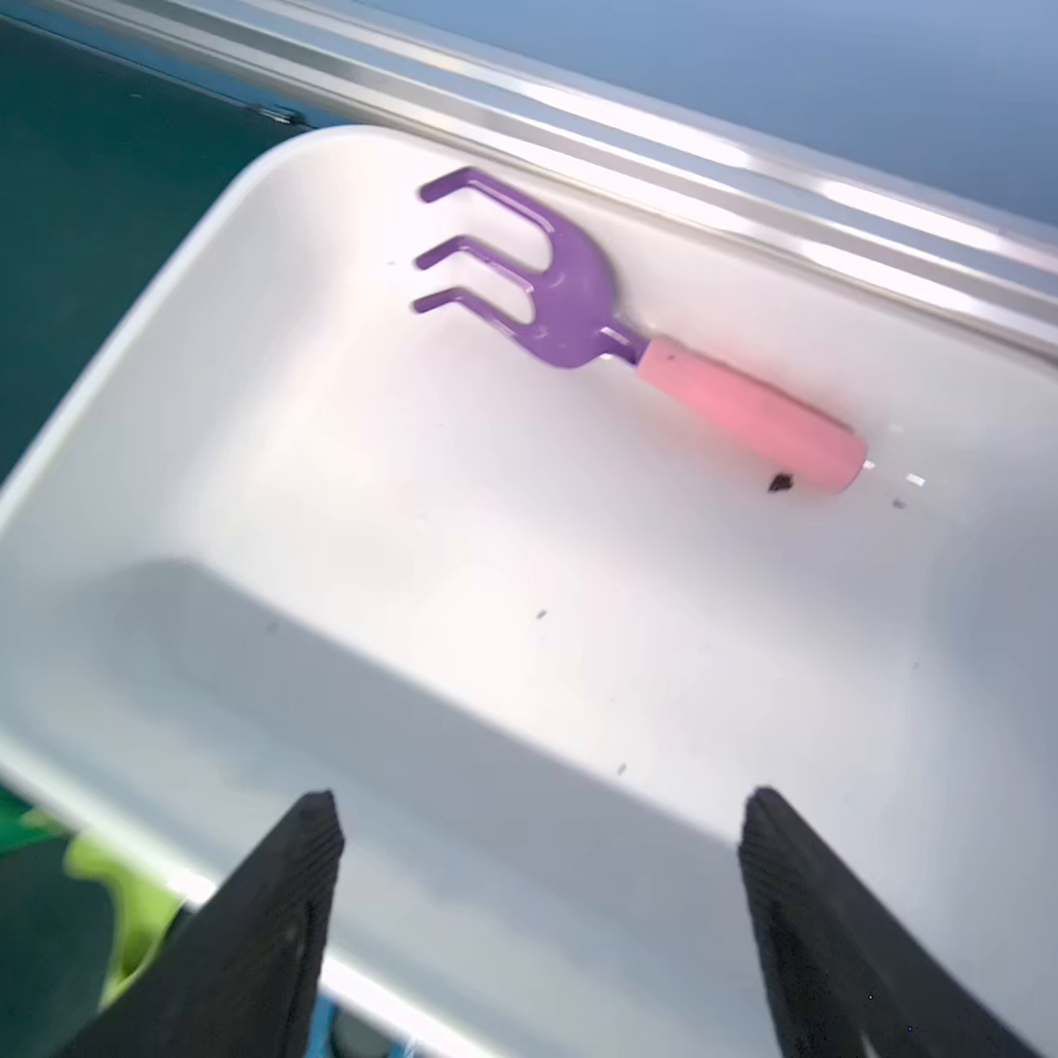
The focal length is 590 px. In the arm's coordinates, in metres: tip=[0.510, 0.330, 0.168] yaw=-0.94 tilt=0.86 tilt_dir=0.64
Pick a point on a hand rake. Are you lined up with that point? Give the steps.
Hand rake: pixel (577, 301)
Where the gripper would land if it went straight down: (529, 809)
Offset right in the picture ≈ 0.020 m
Offset up in the picture ≈ 0.186 m
Picture right, in the arm's axes = (cos(yaw), sin(yaw)) = (cos(-0.94), sin(-0.94)) = (0.590, -0.808)
Picture up, in the arm's axes = (-sin(yaw), cos(yaw)) = (0.808, 0.590)
Move = offset right × picture right + offset up × picture up = 0.020 × (0.590, -0.808) + 0.186 × (0.808, 0.590) = (0.162, 0.094) m
New position = tip + move = (0.510, 0.330) + (0.162, 0.094) = (0.672, 0.424) m
Distance to move = √(0.162² + 0.094²) = 0.187 m
Lined up (within 0.02 m)? 0.187 ≥ 0.02, so no
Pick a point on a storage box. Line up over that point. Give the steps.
Storage box: pixel (458, 566)
Where the gripper would land if it went straight down: (529, 809)
Offset right in the picture ≈ -0.031 m
Offset up in the picture ≈ 0.090 m
Picture right, in the arm's axes = (cos(yaw), sin(yaw)) = (cos(-0.94), sin(-0.94)) = (0.590, -0.808)
Picture up, in the arm's axes = (-sin(yaw), cos(yaw)) = (0.808, 0.590)
Move = offset right × picture right + offset up × picture up = -0.031 × (0.590, -0.808) + 0.090 × (0.808, 0.590) = (0.054, 0.078) m
New position = tip + move = (0.510, 0.330) + (0.054, 0.078) = (0.564, 0.408) m
Distance to move = √(0.054² + 0.078²) = 0.095 m
Lined up before moving (within 0.02 m)? 0.095 ≥ 0.02, so no
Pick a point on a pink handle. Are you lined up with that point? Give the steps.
Pink handle: pixel (754, 420)
Where the gripper would land if it went straight down: (529, 809)
Offset right in the picture ≈ 0.094 m
Offset up in the picture ≈ 0.141 m
Picture right, in the arm's axes = (cos(yaw), sin(yaw)) = (cos(-0.94), sin(-0.94)) = (0.590, -0.808)
Picture up, in the arm's axes = (-sin(yaw), cos(yaw)) = (0.808, 0.590)
Move = offset right × picture right + offset up × picture up = 0.094 × (0.590, -0.808) + 0.141 × (0.808, 0.590) = (0.169, 0.007) m
New position = tip + move = (0.510, 0.330) + (0.169, 0.007) = (0.679, 0.337) m
Distance to move = √(0.169² + 0.007²) = 0.169 m
Lined up (within 0.02 m)? 0.169 ≥ 0.02, so no
